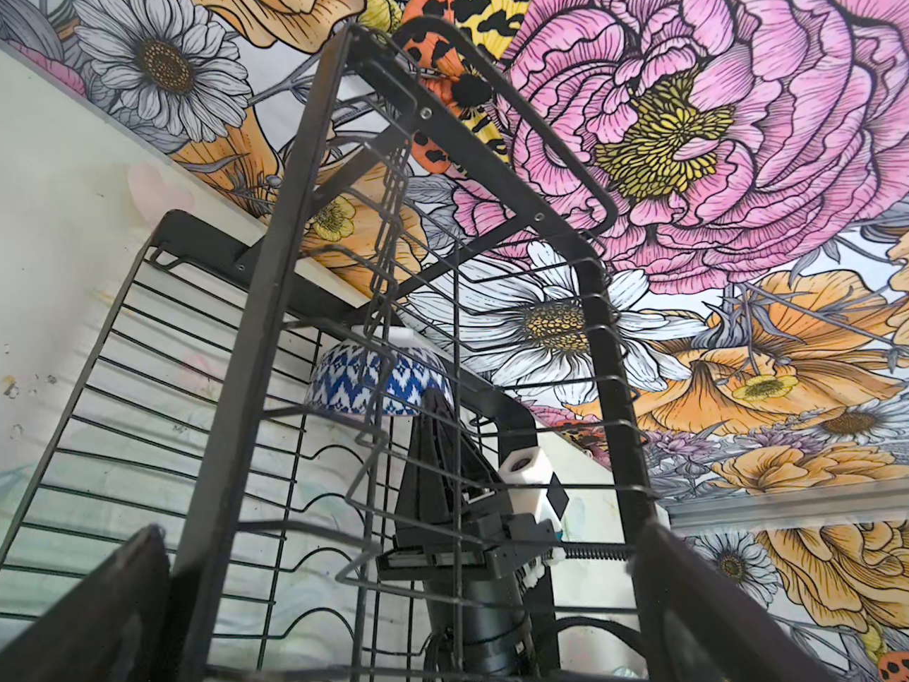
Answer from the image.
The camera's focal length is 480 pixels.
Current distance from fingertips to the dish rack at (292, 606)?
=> approx. 0.281 metres
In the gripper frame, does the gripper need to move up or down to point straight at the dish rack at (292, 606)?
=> down
